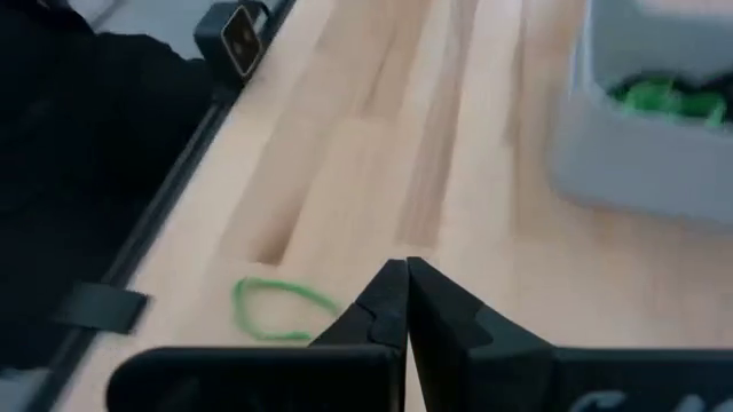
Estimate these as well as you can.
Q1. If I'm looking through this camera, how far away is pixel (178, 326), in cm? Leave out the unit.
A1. 21.9

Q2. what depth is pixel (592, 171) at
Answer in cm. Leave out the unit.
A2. 21.5

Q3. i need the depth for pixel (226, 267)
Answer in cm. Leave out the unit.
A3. 23.6

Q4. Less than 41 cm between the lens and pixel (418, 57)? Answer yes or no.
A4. yes

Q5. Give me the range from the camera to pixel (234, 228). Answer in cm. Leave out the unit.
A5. 25.0

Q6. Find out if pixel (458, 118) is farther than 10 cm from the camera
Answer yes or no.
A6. yes

